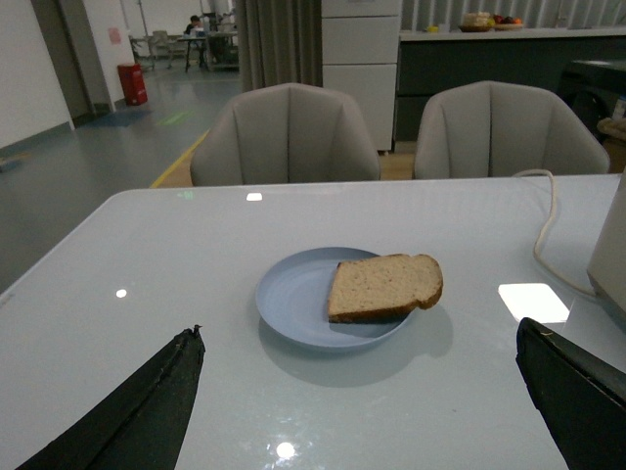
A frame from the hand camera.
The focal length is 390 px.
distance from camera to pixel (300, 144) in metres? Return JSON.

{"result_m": 1.040}

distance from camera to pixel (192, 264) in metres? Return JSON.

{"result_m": 0.603}

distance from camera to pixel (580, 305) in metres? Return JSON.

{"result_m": 0.486}

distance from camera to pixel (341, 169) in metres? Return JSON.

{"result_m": 0.997}

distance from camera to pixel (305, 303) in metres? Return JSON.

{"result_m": 0.499}

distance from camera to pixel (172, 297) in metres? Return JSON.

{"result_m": 0.532}

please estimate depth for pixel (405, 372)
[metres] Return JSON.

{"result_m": 0.403}

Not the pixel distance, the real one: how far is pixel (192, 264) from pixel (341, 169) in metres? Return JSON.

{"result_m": 0.520}

